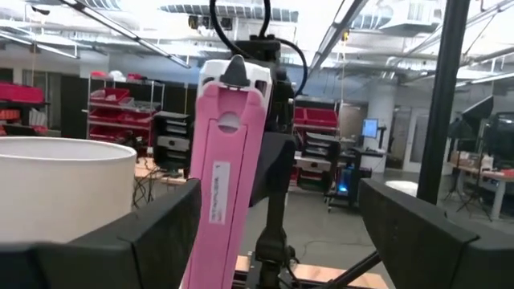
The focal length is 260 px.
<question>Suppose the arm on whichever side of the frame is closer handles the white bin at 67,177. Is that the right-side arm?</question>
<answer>No</answer>
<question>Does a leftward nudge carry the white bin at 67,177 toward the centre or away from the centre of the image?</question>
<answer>Away from the centre</answer>
